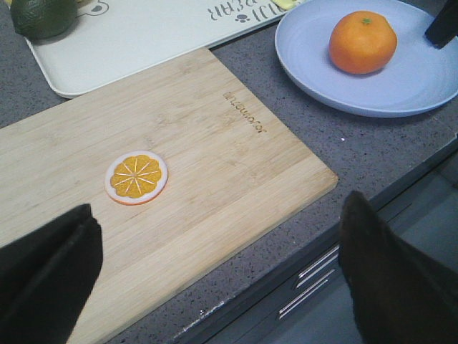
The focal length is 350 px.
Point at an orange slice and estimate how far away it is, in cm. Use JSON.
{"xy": [136, 177], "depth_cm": 32.5}
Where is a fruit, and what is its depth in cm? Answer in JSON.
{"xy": [39, 19], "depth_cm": 43.0}
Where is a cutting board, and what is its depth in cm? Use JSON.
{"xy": [242, 173], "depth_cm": 33.3}
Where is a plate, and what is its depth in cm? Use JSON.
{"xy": [417, 82], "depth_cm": 41.6}
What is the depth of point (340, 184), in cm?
34.0
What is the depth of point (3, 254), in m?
0.07
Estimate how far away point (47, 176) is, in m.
0.33
